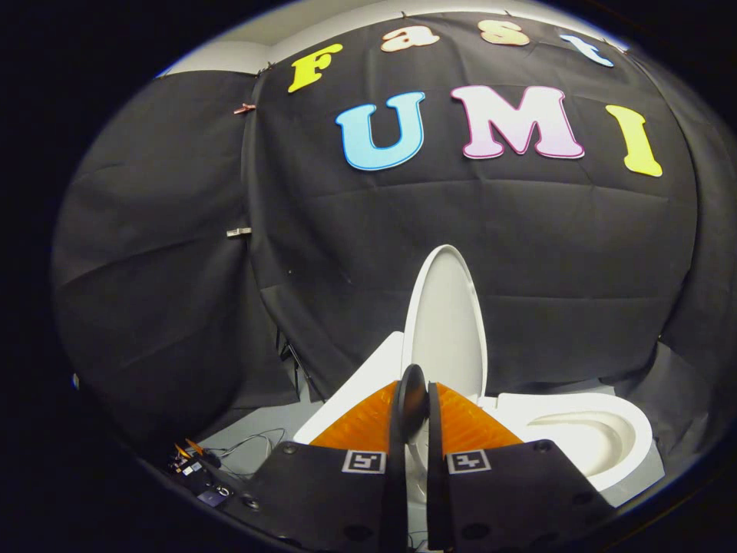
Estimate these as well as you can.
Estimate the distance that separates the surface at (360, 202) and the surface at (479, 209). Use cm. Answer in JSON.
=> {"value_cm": 38.2}
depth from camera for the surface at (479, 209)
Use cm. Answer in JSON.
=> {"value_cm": 63.6}
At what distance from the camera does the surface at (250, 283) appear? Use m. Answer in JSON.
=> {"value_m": 1.091}
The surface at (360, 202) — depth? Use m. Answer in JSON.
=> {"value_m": 0.804}
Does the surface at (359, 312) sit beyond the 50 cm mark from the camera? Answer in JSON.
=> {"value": true}
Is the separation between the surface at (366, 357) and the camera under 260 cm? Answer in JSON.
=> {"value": true}
